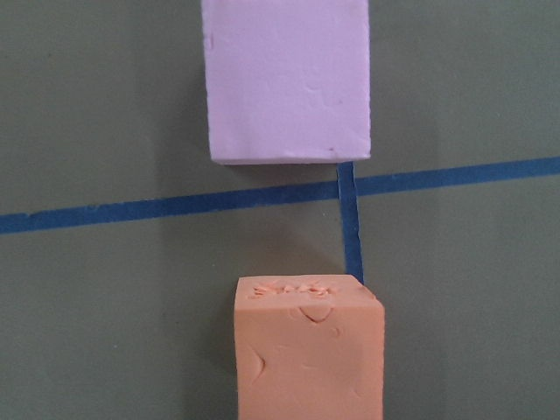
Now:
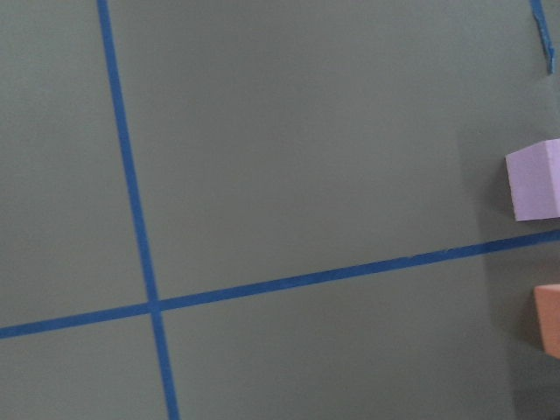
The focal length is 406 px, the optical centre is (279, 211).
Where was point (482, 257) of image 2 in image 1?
[158, 222]
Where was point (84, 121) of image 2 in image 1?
out of view
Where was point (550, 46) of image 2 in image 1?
out of view
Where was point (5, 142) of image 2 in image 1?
out of view
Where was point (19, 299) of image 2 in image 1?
out of view
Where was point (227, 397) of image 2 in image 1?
out of view
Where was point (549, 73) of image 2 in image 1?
out of view
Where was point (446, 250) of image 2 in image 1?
[96, 205]
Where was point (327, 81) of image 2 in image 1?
out of view
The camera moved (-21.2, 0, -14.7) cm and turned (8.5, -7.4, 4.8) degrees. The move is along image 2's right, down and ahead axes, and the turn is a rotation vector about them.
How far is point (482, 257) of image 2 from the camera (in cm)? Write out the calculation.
In image 1: (158, 222)
Lens distortion: small
With the camera's turn undone = (158, 222) rotated by (-8.5, 7.4, -4.8) degrees = (216, 290)
Parallax in x = 216 - 482 = -266 px
Pixels from centre = 216 - 279 = -63 px
Depth = (focal length * move right - pixels from centre * move ahead) / parallax = (406 * (-21.2) - (-63) * (-14.7)) / (-266) = (-8607.2 - 926.1) / (-266) = -9533.3 / (-266) = 35.8 cm
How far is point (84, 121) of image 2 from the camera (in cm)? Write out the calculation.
In image 1: out of view, so can't triangulate
Depth by eye ~ 36.6 cm
